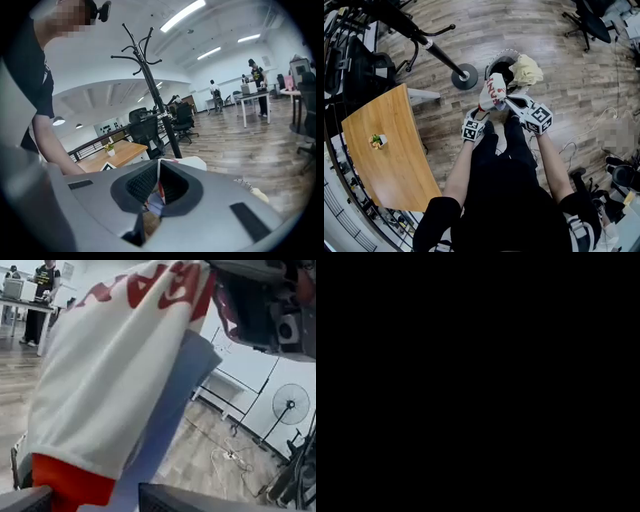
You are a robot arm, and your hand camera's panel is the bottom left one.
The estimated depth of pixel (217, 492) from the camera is 139 cm.
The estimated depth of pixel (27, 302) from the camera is 164 cm.
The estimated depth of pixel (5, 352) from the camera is 170 cm.
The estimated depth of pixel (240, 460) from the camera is 228 cm.
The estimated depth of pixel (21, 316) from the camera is 361 cm.
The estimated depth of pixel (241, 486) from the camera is 168 cm.
